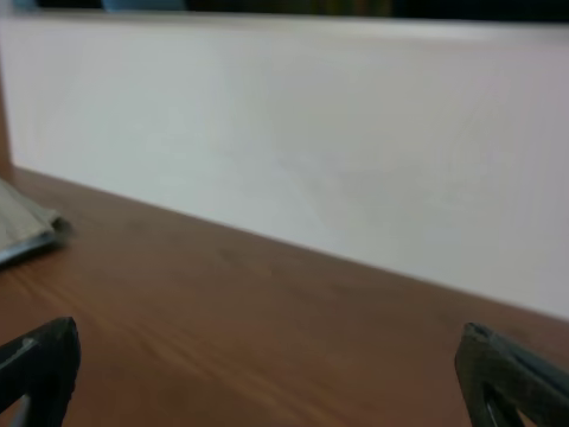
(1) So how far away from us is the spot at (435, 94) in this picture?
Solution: The depth is 0.521 m.
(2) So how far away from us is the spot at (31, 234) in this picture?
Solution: The depth is 0.523 m.
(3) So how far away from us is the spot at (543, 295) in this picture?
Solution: The depth is 0.546 m.
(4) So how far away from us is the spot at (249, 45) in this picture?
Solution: The depth is 0.605 m.
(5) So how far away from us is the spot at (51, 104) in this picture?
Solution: The depth is 0.832 m.
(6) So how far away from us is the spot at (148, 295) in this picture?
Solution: The depth is 0.487 m.
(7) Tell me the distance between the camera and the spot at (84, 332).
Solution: Looks like 0.407 m.
